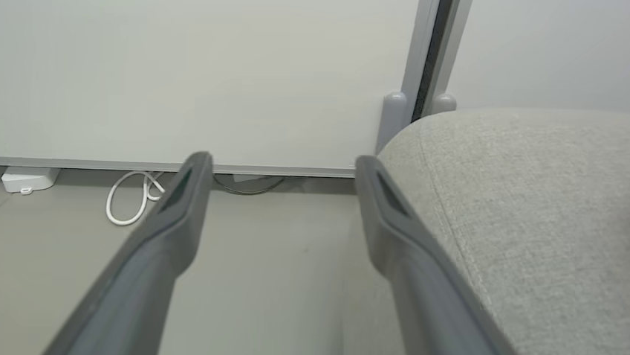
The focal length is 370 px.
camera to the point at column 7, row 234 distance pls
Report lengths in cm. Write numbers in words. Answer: sixty-two centimetres
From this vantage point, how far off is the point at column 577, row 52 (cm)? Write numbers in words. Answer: fifty-eight centimetres
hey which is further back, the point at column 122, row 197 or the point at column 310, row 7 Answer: the point at column 122, row 197
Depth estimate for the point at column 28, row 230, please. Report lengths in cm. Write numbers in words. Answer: sixty-three centimetres
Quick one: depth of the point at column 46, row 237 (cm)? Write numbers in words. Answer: sixty-two centimetres
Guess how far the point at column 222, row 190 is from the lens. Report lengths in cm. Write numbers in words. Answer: seventy-five centimetres
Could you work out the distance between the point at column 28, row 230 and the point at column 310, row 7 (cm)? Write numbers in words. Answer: sixty-three centimetres
